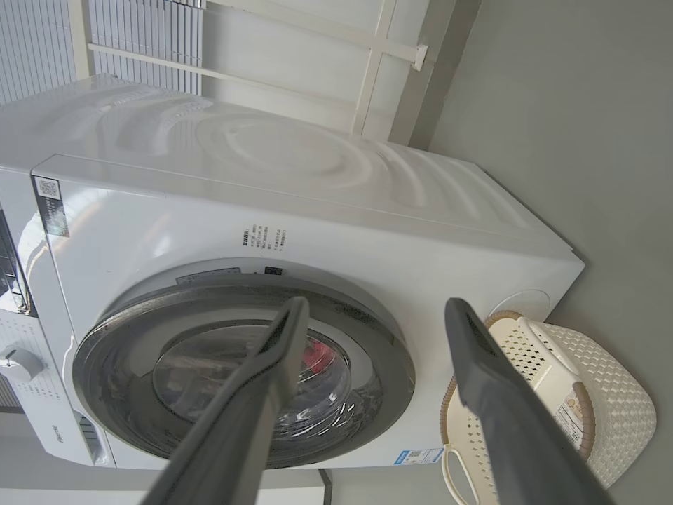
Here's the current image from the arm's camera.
Q1. Is distance camera to point (266, 271) smaller than 68 centimeters? Format: JSON
A1. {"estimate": true}

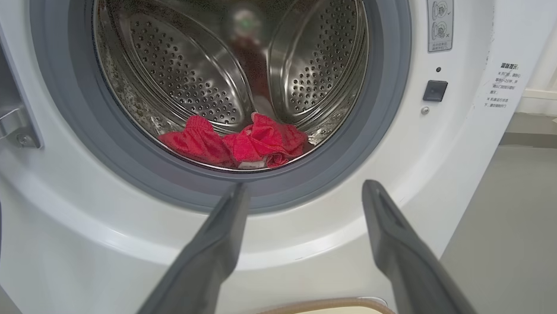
Q2. Is distance camera to point (423, 25) smaller than 12 centimeters? Format: JSON
A2. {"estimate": false}

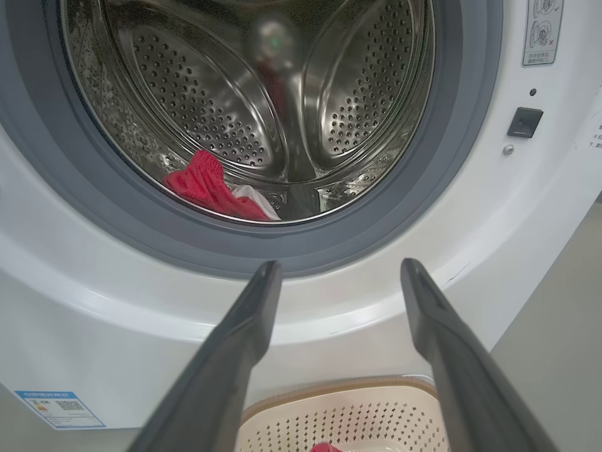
Q3. Is distance camera to point (339, 32) smaller than 20 centimeters? Format: JSON
A3. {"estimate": false}

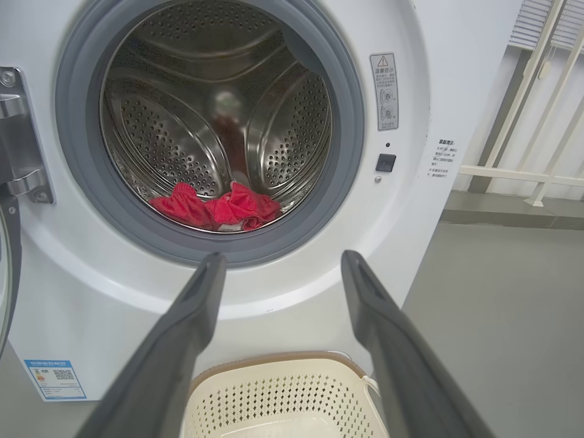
Q4. Is distance camera to point (354, 170) smaller than 70 centimeters? Format: JSON
A4. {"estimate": true}

